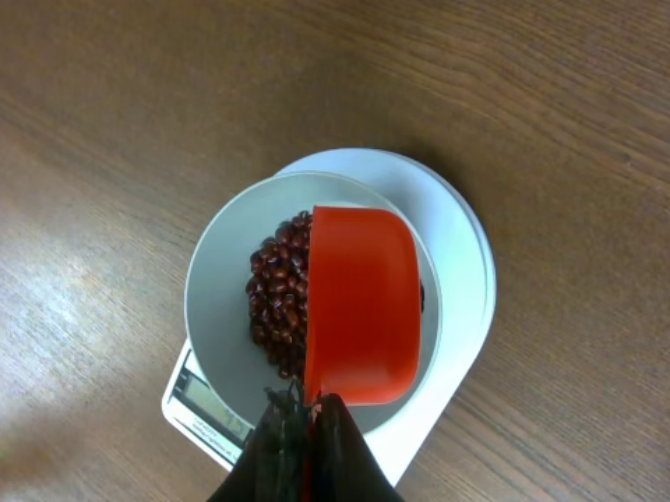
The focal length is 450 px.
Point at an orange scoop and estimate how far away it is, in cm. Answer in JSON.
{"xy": [363, 340], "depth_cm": 11.2}
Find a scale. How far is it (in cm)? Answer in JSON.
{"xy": [416, 188], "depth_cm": 22.7}
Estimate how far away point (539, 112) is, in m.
0.245
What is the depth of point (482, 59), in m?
0.255
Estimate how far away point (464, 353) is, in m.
0.233
